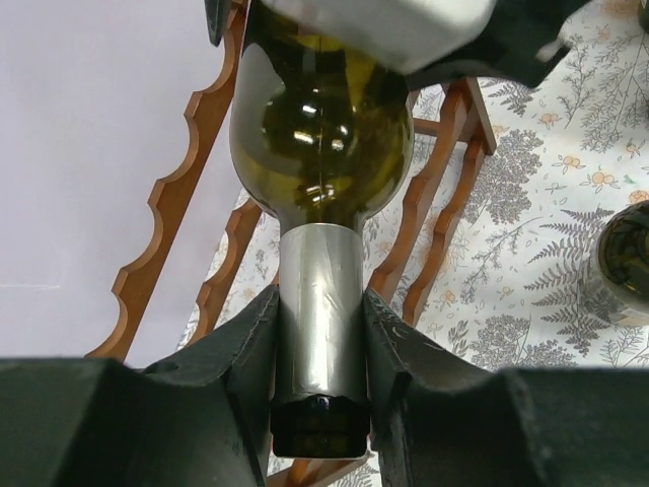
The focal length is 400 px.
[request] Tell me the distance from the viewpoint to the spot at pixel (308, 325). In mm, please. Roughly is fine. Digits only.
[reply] 122
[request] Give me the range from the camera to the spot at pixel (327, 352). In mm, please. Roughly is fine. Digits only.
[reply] 118
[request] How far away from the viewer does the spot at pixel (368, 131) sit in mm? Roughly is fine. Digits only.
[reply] 150
